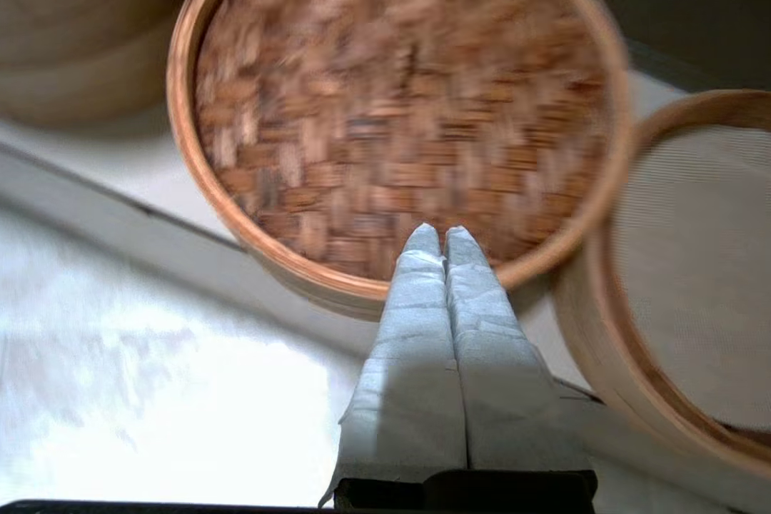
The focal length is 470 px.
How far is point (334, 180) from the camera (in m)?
0.27
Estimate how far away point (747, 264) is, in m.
0.33
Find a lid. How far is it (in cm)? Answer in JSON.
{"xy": [400, 128], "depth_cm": 27.7}
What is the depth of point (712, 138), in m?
0.35
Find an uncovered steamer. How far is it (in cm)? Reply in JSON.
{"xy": [727, 272], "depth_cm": 33.1}
